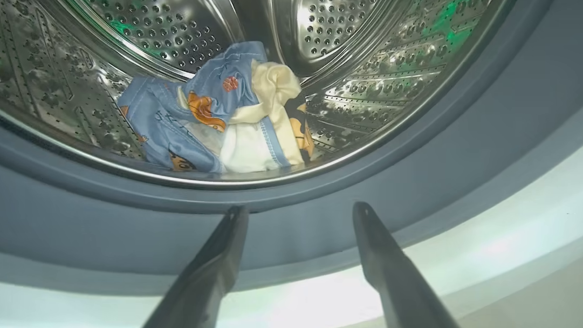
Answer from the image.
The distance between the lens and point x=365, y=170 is 196 millimetres.
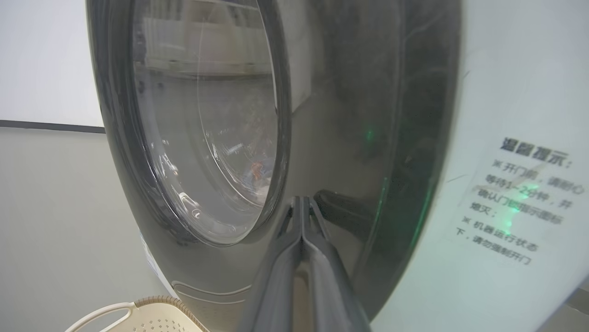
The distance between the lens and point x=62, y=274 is 507 millimetres.
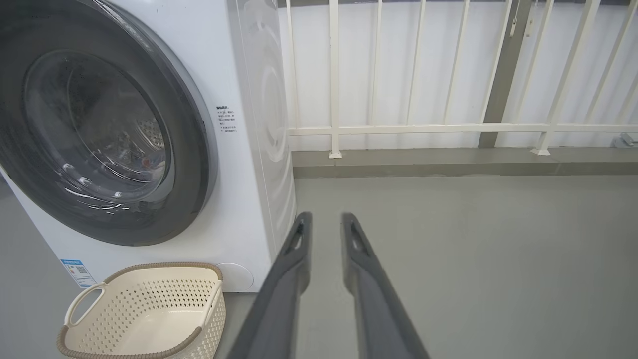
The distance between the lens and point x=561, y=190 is 1027 millimetres.
